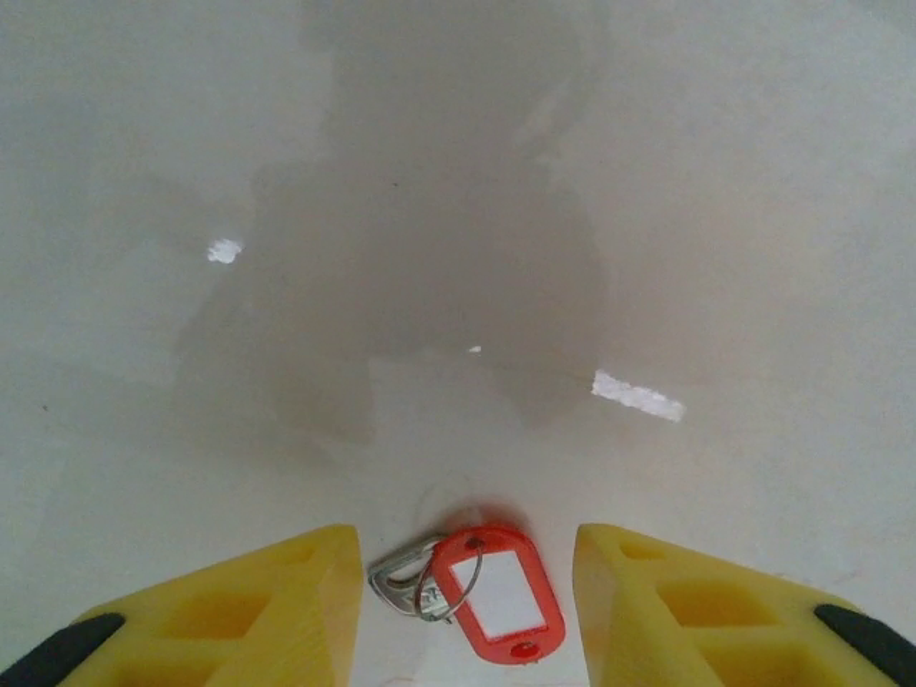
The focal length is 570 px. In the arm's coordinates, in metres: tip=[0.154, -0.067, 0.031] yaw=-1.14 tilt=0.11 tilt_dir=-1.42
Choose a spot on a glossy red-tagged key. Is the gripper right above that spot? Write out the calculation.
Glossy red-tagged key: pixel (493, 597)
Spot straight below the gripper: (457, 481)
Error right in the image ~ 0.007 m
Error up in the image ~ -0.030 m
Image right, in the arm's axes = (cos(yaw), sin(yaw)) = (cos(-1.14), sin(-1.14)) = (0.418, -0.909)
Image up, in the arm's axes = (-sin(yaw), cos(yaw)) = (0.909, 0.418)
Move = error right * image right + error up * image up = 0.007 * (0.418, -0.909) + (-0.030) * (0.909, 0.418) = (-0.024, -0.019) m
New position = tip + move = (0.154, -0.067) + (-0.024, -0.019) = (0.130, -0.086) m
Length of the move = sqrt((-0.024)**2 + (-0.019)**2) = 0.031 m
Lined up (within 0.02 m)? 0.031 >= 0.02, so no
